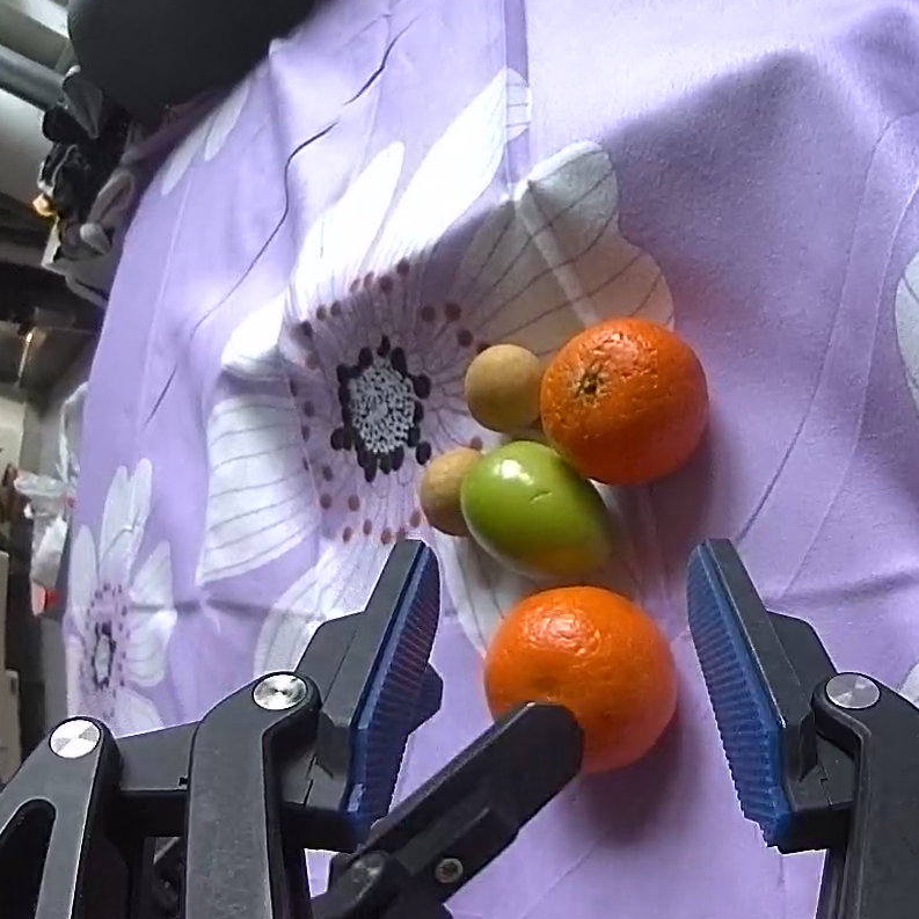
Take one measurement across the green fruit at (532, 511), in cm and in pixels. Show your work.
Physical span ≈ 4.3 cm
Edge pixels: (478, 461), (596, 570)
Span in the image = √((596 - 478)² + (570 - 461)²) = 161 px
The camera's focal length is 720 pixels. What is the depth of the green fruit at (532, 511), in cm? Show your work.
Depth = focal length · physical span / span in the image = 720 · 4.3 / 161 = 19.2 cm
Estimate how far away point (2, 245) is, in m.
1.073
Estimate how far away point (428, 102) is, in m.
0.303
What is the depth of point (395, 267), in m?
0.246
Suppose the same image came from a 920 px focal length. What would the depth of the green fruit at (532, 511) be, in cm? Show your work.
Depth = focal length · physical span / span in the image = 920 · 4.3 / 161 = 24.6 cm
